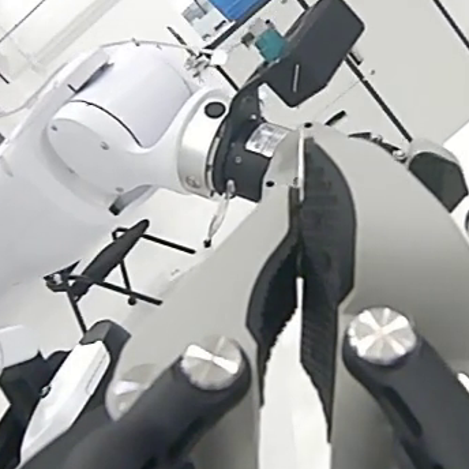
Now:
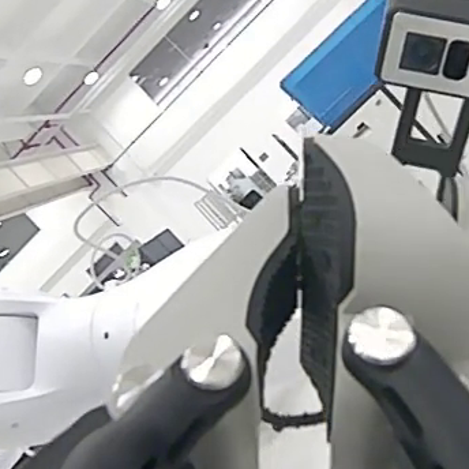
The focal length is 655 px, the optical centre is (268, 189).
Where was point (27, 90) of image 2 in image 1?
out of view
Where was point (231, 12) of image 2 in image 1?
out of view
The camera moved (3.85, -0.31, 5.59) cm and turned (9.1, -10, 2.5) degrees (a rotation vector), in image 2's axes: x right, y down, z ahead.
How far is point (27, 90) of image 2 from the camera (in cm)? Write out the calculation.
Same point in image 1: out of view, so can't triangulate
Depth by eye: about 652.7 cm
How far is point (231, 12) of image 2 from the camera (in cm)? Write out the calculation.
Same point in image 1: out of view, so can't triangulate
Depth by eye: about 649.7 cm
